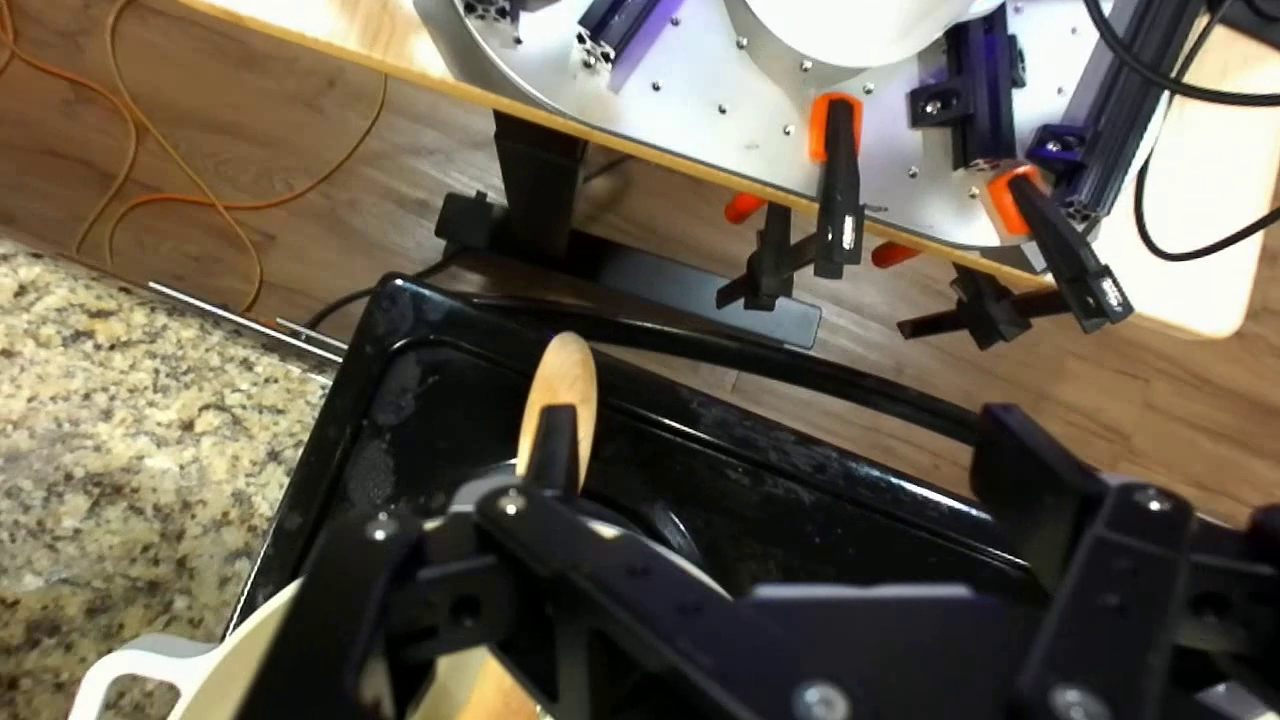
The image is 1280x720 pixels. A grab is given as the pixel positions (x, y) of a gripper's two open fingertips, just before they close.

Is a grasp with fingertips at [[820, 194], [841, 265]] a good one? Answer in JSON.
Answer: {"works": false, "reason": "too_narrow"}

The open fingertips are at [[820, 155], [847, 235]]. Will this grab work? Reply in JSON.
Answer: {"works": false, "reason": "too_narrow"}

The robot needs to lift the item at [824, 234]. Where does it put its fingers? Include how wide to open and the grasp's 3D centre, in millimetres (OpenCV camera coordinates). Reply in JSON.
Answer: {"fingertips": [[782, 185], [877, 193]], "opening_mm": 57, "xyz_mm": [105, -97, 415]}

